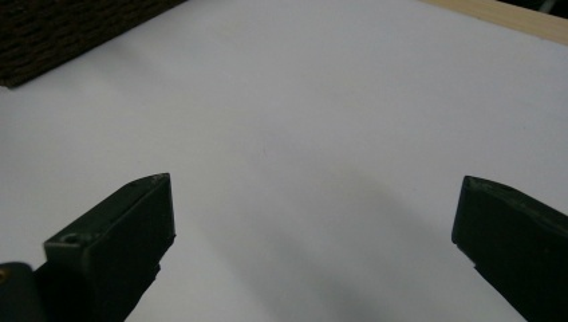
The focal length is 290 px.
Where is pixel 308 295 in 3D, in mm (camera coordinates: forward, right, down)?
(179, 16, 83)

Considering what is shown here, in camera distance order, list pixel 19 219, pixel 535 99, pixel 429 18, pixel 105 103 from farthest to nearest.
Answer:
pixel 429 18 → pixel 105 103 → pixel 535 99 → pixel 19 219

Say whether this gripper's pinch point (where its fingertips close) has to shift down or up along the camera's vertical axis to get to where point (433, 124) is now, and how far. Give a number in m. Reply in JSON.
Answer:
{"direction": "up", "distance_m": 0.038}

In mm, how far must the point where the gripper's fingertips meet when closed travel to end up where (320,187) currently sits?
113

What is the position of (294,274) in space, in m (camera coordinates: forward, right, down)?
(0.187, 0.007, 0.073)

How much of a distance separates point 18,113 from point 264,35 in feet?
0.910

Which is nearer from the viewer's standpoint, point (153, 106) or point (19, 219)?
point (19, 219)

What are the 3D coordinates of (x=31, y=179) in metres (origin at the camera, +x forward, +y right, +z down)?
(0.251, -0.219, 0.016)

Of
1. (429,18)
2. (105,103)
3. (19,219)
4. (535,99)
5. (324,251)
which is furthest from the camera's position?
(429,18)

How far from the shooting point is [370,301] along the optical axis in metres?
0.174

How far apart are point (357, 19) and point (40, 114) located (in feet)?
1.197

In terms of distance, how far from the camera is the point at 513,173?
0.215 m

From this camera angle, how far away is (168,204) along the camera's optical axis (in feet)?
0.270

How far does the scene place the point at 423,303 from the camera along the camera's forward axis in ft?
0.560

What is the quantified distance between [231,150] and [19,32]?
271mm

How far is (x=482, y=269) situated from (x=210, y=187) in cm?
18.8

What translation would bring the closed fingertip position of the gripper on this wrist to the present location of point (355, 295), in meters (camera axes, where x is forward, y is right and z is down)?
(0.064, 0.035, 0.076)

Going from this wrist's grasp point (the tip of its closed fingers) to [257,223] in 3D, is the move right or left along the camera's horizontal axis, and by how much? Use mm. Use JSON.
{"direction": "left", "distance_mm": 27}

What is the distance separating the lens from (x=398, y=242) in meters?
0.193

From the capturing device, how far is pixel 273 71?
12.03 inches

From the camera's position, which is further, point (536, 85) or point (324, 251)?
point (536, 85)

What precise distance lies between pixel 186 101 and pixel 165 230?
233 millimetres

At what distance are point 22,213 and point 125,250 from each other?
242 millimetres

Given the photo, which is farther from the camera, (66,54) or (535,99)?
(66,54)

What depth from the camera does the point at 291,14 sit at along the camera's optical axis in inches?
14.48

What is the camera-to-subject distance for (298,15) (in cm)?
36.4

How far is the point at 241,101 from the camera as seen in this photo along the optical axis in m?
0.283
